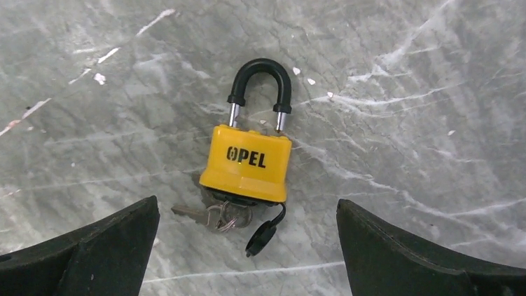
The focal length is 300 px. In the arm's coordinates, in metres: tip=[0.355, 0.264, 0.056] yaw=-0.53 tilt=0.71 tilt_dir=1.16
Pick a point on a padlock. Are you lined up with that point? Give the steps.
Padlock: pixel (242, 177)
Spot straight below the gripper: (250, 196)
Gap right in the picture ~ -0.004 m
Gap up in the picture ~ 0.011 m
Picture right, in the arm's axes = (cos(yaw), sin(yaw)) = (cos(-0.53), sin(-0.53)) = (0.863, -0.506)
Picture up, in the arm's axes = (-sin(yaw), cos(yaw)) = (0.506, 0.863)
Move = gap right * picture right + gap up * picture up = -0.004 * (0.863, -0.506) + 0.011 * (0.506, 0.863) = (0.002, 0.012) m
Target = tip + move = (0.355, 0.264) + (0.002, 0.012) = (0.357, 0.276) m
Distance to move = sqrt(0.002**2 + 0.012**2) = 0.012 m
Lined up (within 0.02 m)? 0.012 < 0.02, so yes
